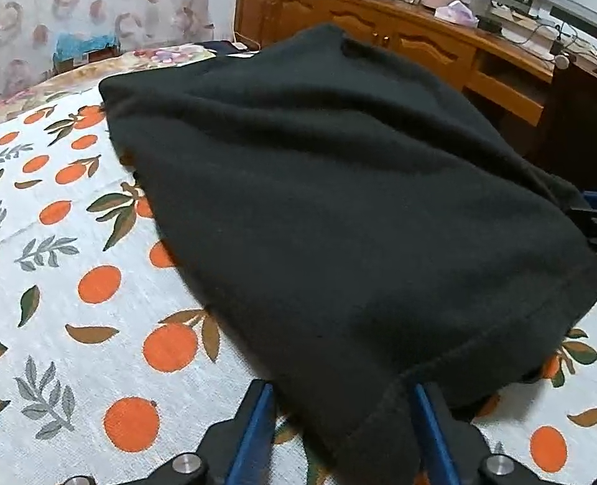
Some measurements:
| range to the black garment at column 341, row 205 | 17.3cm |
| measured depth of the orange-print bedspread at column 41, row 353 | 12.9cm |
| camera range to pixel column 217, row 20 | 191.6cm |
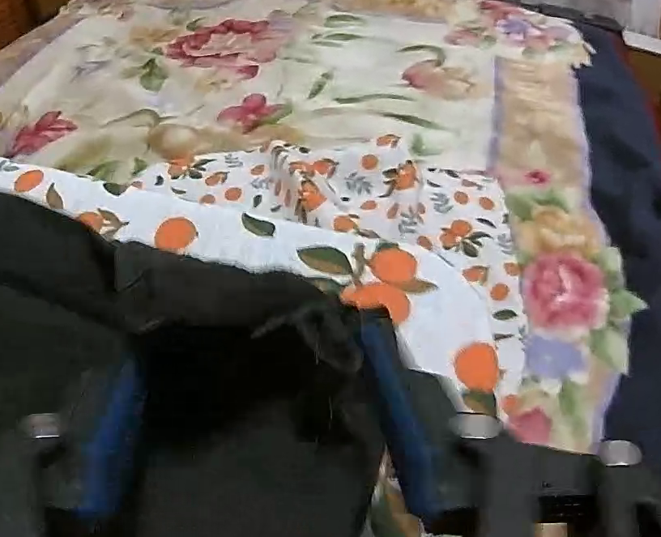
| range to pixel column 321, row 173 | 61.1cm |
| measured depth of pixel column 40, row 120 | 77.9cm |
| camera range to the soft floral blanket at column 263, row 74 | 87.1cm |
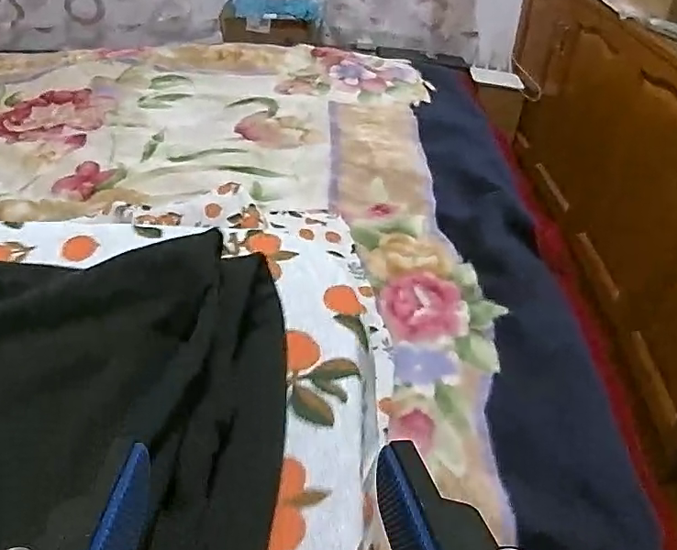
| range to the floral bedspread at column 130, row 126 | 96.5cm |
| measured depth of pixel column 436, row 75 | 129.9cm |
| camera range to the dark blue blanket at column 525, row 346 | 65.6cm |
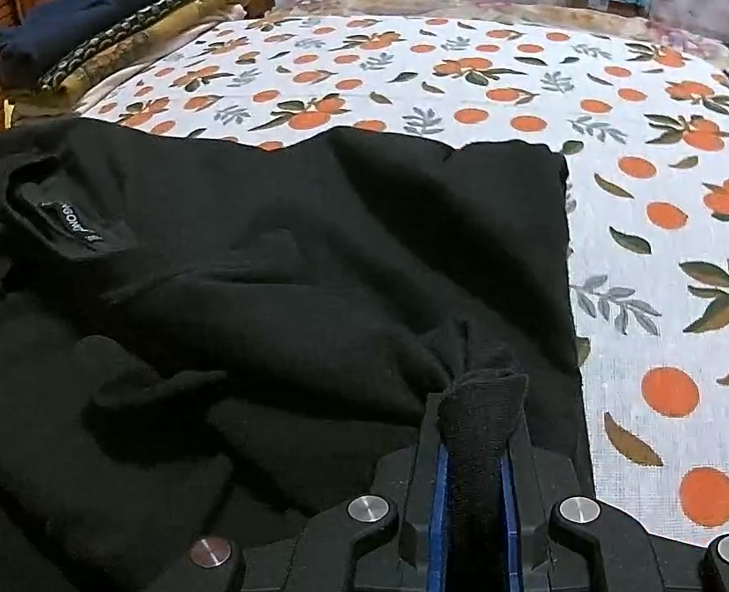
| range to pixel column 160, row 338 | 16.6cm |
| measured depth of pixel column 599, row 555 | 6.3cm |
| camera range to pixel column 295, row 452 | 13.8cm |
